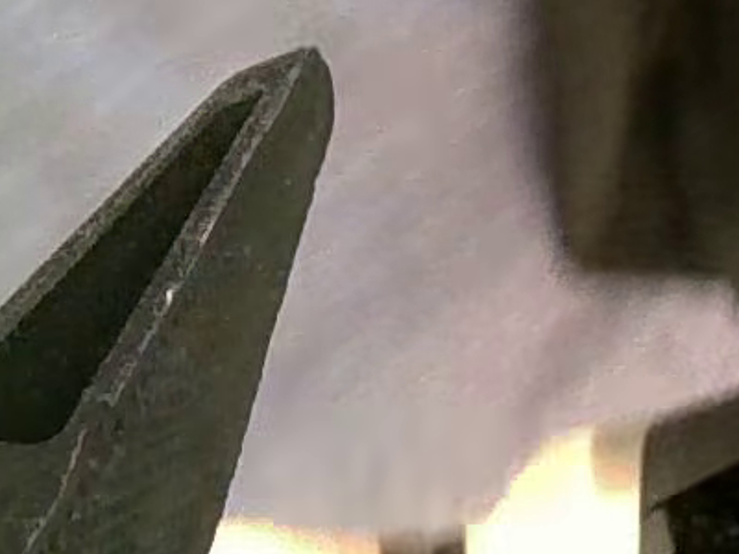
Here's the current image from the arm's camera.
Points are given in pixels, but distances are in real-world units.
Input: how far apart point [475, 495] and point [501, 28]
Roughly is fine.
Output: About 0.09 m.
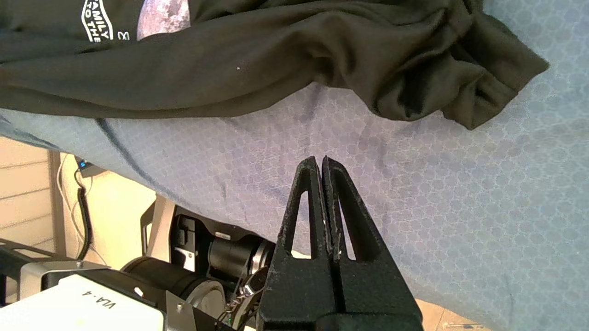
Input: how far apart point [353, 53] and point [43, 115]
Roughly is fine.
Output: About 0.35 m.
